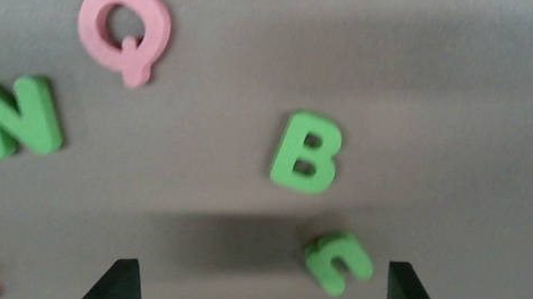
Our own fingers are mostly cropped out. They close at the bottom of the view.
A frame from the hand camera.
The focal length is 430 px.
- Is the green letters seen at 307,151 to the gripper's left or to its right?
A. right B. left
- A
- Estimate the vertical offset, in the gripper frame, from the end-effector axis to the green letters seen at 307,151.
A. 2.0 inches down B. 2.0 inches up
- B
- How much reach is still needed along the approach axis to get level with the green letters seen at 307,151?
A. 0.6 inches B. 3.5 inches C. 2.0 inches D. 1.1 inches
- A
